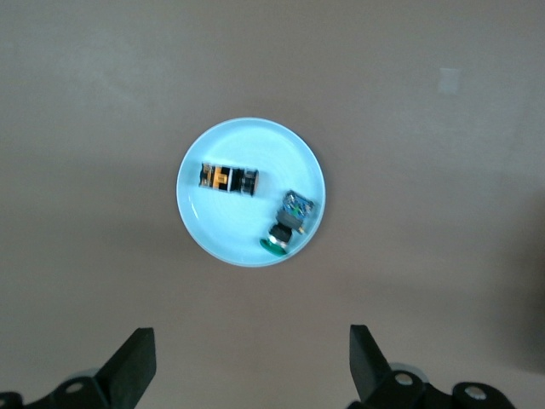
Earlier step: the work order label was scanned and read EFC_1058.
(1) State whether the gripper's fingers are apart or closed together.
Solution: Apart
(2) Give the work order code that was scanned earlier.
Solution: The scanned work order code was EFC_1058.
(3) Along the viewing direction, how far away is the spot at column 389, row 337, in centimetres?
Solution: The camera depth at the spot at column 389, row 337 is 45.2 centimeters.
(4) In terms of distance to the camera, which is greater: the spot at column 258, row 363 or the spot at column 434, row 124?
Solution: Given the spot at column 258, row 363 and the spot at column 434, row 124, the farther one from the lens is the spot at column 258, row 363.
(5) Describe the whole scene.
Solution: A round light blue plate sits on a plain grayish-brown surface, with two small toy-like objects on it. One is black and orange, and the other is dark with blue and green parts. Two black gripper fingers are visible along the bottom edge of the photo.
